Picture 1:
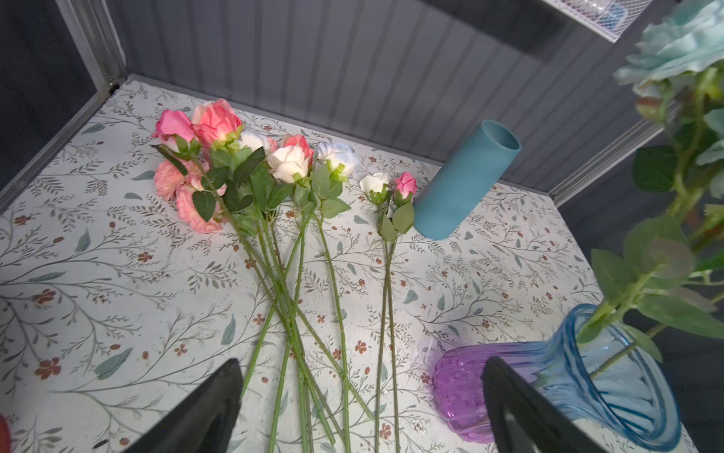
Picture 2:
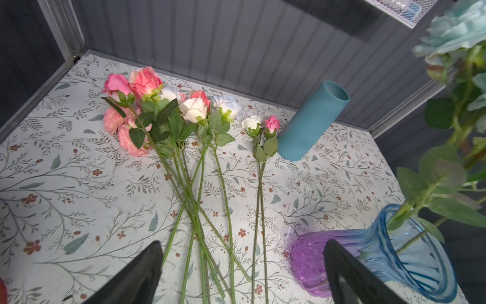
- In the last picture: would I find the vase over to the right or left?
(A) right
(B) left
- A
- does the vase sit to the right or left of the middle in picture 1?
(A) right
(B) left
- A
